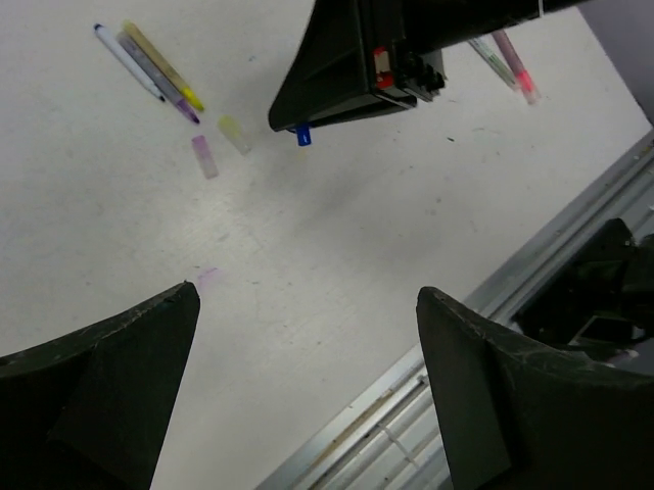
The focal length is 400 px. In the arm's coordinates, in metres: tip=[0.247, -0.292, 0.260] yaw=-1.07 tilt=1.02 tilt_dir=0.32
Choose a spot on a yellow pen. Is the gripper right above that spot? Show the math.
Yellow pen: at (133, 31)
Spot straight below the gripper: (242, 292)
Error right in the picture ≈ -0.109 m
Error up in the picture ≈ 0.242 m
Picture right, in the arm's axes = (cos(yaw), sin(yaw)) = (cos(-1.07), sin(-1.07)) = (0.480, -0.877)
Picture up, in the arm's axes = (-sin(yaw), cos(yaw)) = (0.877, 0.480)
Move = error right × picture right + error up × picture up = -0.109 × (0.480, -0.877) + 0.242 × (0.877, 0.480) = (0.160, 0.212) m
New position = tip + move = (0.247, -0.292) + (0.160, 0.212) = (0.407, -0.080) m
Length of the move = √(0.160² + 0.212²) = 0.266 m
Lined up (within 0.02 m)? 0.266 ≥ 0.02, so no
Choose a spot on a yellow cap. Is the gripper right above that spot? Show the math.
Yellow cap: at (187, 92)
Spot straight below the gripper: (242, 292)
Error right in the picture ≈ -0.058 m
Error up in the picture ≈ 0.189 m
Picture right, in the arm's axes = (cos(yaw), sin(yaw)) = (cos(-1.07), sin(-1.07)) = (0.480, -0.877)
Picture up, in the arm's axes = (-sin(yaw), cos(yaw)) = (0.877, 0.480)
Move = error right × picture right + error up × picture up = -0.058 × (0.480, -0.877) + 0.189 × (0.877, 0.480) = (0.138, 0.142) m
New position = tip + move = (0.247, -0.292) + (0.138, 0.142) = (0.385, -0.150) m
Length of the move = √(0.138² + 0.142²) = 0.198 m
Lined up (within 0.02 m)? 0.198 ≥ 0.02, so no
